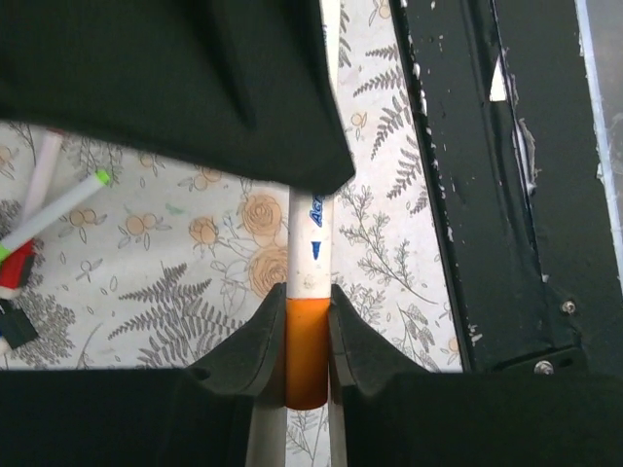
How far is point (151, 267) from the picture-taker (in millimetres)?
277

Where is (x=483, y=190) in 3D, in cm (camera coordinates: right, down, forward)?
(12.1, -3.0, 29.3)

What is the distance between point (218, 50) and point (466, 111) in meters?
0.25

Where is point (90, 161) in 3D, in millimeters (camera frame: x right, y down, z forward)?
(-141, -46, 268)

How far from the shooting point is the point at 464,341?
30.1 cm

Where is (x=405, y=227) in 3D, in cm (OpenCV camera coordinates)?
(6.5, -0.4, 29.0)

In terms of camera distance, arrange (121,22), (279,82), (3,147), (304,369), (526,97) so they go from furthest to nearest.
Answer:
(526,97) > (3,147) > (304,369) > (279,82) > (121,22)

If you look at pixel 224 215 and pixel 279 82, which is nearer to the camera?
pixel 279 82

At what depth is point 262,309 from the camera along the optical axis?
0.372ft

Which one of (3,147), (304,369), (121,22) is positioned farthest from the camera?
(3,147)

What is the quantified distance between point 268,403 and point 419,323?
0.800 feet

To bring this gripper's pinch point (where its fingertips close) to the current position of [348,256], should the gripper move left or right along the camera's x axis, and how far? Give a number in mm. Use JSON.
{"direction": "right", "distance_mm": 26}

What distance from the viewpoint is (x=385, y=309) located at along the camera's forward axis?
11.57 inches

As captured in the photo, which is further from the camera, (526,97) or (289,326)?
(526,97)

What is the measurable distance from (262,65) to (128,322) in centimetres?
24.1

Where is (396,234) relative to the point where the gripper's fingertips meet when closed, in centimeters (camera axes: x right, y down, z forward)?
(6.0, -1.9, 14.1)

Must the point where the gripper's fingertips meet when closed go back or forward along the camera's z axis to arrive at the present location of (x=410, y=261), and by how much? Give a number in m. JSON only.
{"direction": "forward", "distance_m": 0.143}

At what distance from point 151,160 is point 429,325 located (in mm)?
221

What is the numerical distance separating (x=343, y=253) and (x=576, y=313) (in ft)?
0.59

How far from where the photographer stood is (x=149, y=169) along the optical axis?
271 mm

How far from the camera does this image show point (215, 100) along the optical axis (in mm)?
81

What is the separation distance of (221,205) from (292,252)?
0.569ft

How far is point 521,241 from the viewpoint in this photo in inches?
11.71

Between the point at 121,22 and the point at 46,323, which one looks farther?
the point at 46,323

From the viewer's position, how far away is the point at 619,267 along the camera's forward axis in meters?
0.30

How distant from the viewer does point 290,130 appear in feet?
0.31

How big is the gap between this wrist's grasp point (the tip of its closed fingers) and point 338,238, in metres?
0.14
